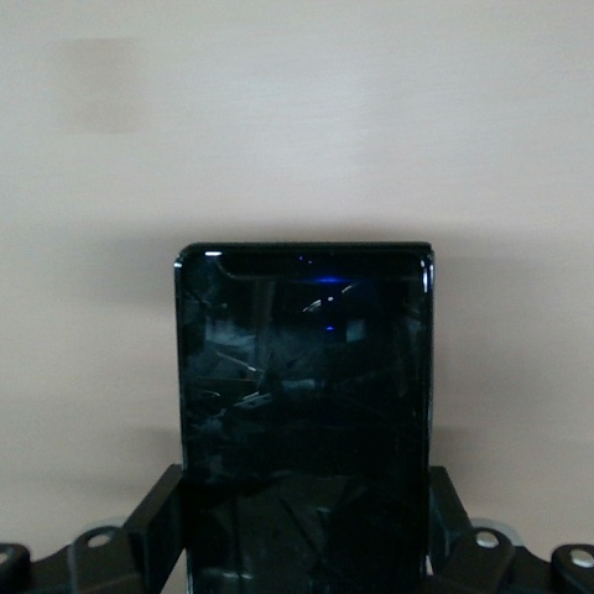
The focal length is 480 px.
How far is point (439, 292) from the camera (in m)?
0.173
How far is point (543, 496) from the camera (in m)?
0.191
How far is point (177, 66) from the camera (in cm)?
15.8
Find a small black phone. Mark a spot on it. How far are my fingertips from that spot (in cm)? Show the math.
Where the fingertips would meet: at (306, 483), depth ≈ 16.4 cm
Small black phone: at (306, 337), depth ≈ 12.8 cm
Forward = object depth − fingertip depth = 12.8 − 16.4 = -3.6 cm
Right of the fingertips ≈ 0.2 cm
Down from the fingertips ≈ -5.3 cm
Total distance = √(forward² + right² + down²) = √((-3.6)² + 0.2² + (-5.3)²) = 6.4 cm
